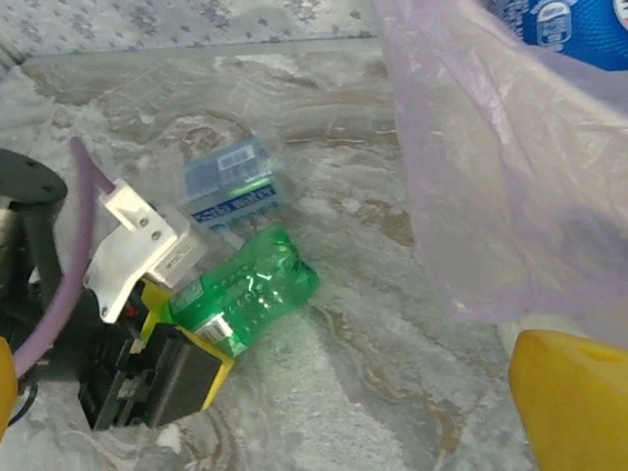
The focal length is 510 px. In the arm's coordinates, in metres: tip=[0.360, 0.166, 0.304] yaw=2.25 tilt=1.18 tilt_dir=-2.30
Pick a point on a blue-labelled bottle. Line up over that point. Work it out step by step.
Blue-labelled bottle: at (591, 0)
Going straight down, the gripper lands: below the picture
Error right in the picture ≈ 0.098 m
Error up in the picture ≈ 0.101 m
Picture right, in the arm's axes = (cos(yaw), sin(yaw)) = (cos(2.25), sin(2.25)) = (-0.628, 0.778)
Picture up, in the arm's axes = (-sin(yaw), cos(yaw)) = (-0.778, -0.628)
Move = error right · picture right + error up · picture up = 0.098 · (-0.628, 0.778) + 0.101 · (-0.778, -0.628) = (-0.140, 0.013) m
Target = tip + move = (0.360, 0.166) + (-0.140, 0.013) = (0.220, 0.179) m
Distance to move = √((-0.140)² + 0.013²) = 0.141 m
Lined up before moving (within 0.02 m)? 0.141 ≥ 0.02, so no
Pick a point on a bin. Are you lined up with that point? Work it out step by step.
Bin: at (489, 180)
Going straight down, the gripper lands: below the picture
Error right in the picture ≈ 0.050 m
Error up in the picture ≈ 0.034 m
Picture right, in the arm's axes = (cos(yaw), sin(yaw)) = (cos(2.25), sin(2.25)) = (-0.628, 0.778)
Picture up, in the arm's axes = (-sin(yaw), cos(yaw)) = (-0.778, -0.628)
Move = error right · picture right + error up · picture up = 0.050 · (-0.628, 0.778) + 0.034 · (-0.778, -0.628) = (-0.058, 0.018) m
Target = tip + move = (0.360, 0.166) + (-0.058, 0.018) = (0.302, 0.184) m
Distance to move = √((-0.058)² + 0.018²) = 0.061 m
Lined up (within 0.02 m)? 0.061 ≥ 0.02, so no
